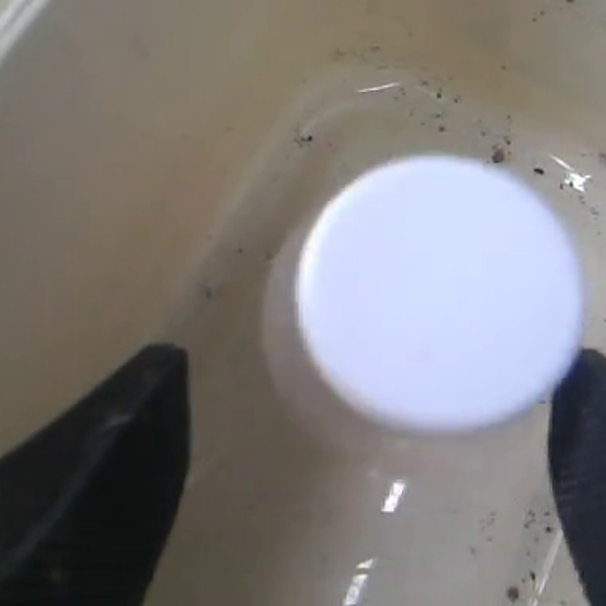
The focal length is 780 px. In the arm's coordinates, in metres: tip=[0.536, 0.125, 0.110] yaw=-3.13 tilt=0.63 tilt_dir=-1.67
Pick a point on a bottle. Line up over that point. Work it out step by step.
Bottle: pixel (437, 291)
Where the gripper would land: (375, 400)
Offset right in the picture ~ 0.006 m
Offset up in the picture ~ 0.014 m
Picture right, in the arm's axes = (cos(yaw), sin(yaw)) = (cos(-3.13), sin(-3.13)) = (-1.000, -0.012)
Picture up, in the arm's axes = (-sin(yaw), cos(yaw)) = (0.012, -1.000)
Move = offset right * picture right + offset up * picture up = 0.006 * (-1.000, -0.012) + 0.014 * (0.012, -1.000) = (-0.006, -0.014) m
New position = tip + move = (0.536, 0.125) + (-0.006, -0.014) = (0.530, 0.111) m
Length of the move = sqrt((-0.006)**2 + (-0.014)**2) = 0.015 m
Lined up before moving (within 0.02 m)? 0.015 < 0.02, so yes
